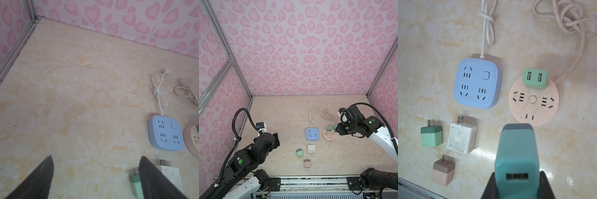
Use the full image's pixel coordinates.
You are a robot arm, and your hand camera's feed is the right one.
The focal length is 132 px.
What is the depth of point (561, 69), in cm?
28.1
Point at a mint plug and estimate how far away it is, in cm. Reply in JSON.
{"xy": [431, 136], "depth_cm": 31.1}
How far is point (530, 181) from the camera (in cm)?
7.4
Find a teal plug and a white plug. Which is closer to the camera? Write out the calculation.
Teal plug: at (517, 156), depth ~ 7.3 cm
White plug: at (461, 137), depth ~ 29.0 cm
Compare the depths: 7.3 < 29.0
Closer to the camera: teal plug
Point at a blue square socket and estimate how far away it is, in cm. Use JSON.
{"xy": [477, 83], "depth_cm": 28.4}
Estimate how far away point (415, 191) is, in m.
0.352
